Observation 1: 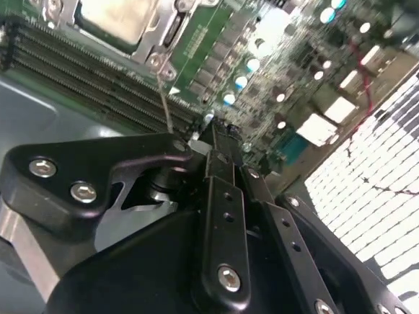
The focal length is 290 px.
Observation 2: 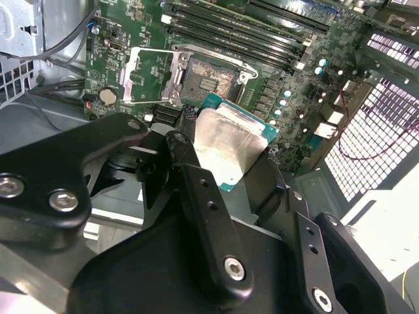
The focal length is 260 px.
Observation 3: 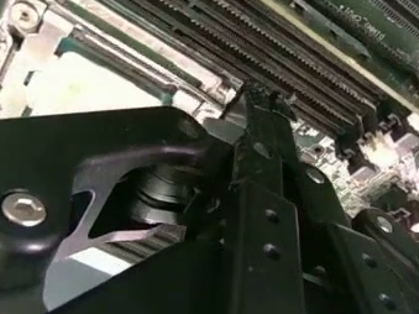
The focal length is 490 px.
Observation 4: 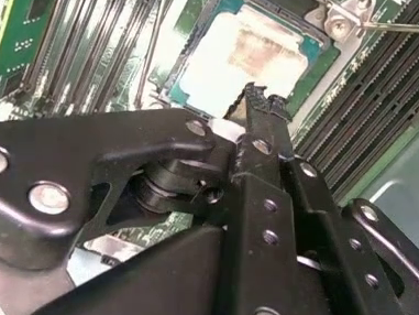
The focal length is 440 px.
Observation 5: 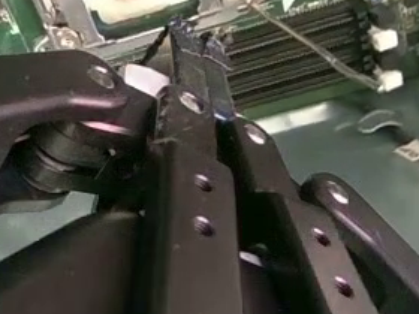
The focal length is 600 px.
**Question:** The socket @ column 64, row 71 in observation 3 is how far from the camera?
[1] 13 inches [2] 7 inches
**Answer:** [2] 7 inches

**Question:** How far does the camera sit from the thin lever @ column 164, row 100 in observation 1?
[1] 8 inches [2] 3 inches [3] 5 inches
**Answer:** [1] 8 inches

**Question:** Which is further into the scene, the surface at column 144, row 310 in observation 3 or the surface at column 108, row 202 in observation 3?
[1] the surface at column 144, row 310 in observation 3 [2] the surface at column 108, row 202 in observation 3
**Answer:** [2] the surface at column 108, row 202 in observation 3

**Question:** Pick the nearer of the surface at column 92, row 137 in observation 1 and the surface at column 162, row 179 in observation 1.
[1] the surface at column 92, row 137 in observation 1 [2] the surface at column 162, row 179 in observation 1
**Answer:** [2] the surface at column 162, row 179 in observation 1

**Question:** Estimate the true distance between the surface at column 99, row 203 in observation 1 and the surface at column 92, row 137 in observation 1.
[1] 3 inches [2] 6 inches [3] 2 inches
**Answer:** [2] 6 inches

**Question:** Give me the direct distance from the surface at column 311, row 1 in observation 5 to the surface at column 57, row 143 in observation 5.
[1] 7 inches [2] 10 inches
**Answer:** [1] 7 inches

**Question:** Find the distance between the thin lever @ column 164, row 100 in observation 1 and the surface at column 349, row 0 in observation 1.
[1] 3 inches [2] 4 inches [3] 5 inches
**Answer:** [3] 5 inches

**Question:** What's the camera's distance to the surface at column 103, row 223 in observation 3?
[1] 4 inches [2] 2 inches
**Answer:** [1] 4 inches

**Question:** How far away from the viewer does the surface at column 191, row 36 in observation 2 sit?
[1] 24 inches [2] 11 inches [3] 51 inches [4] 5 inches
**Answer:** [2] 11 inches

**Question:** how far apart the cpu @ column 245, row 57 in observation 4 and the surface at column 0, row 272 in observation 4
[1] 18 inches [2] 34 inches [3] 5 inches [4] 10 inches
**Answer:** [3] 5 inches

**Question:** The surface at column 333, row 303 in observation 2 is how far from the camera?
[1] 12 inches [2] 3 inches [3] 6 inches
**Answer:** [2] 3 inches

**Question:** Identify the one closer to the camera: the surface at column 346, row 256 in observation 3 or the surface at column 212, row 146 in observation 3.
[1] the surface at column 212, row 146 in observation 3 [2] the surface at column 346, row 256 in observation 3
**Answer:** [2] the surface at column 346, row 256 in observation 3

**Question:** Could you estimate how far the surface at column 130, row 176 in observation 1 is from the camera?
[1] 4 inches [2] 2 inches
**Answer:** [1] 4 inches

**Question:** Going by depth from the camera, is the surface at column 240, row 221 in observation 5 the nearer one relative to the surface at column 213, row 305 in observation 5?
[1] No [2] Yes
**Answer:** [1] No

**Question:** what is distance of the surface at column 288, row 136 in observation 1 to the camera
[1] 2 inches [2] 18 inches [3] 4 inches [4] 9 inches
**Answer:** [4] 9 inches

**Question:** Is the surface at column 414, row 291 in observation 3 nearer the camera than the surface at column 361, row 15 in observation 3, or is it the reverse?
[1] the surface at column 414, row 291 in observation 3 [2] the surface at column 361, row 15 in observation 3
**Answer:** [1] the surface at column 414, row 291 in observation 3

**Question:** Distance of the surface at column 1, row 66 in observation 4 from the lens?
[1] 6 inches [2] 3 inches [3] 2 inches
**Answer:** [1] 6 inches

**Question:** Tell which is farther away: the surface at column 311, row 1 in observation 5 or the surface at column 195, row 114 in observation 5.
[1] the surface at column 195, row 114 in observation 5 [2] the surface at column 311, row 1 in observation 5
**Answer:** [2] the surface at column 311, row 1 in observation 5

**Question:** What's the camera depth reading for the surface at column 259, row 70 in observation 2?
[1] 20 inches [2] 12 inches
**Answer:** [2] 12 inches

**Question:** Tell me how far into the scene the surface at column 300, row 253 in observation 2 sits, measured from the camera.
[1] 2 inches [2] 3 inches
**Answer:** [2] 3 inches

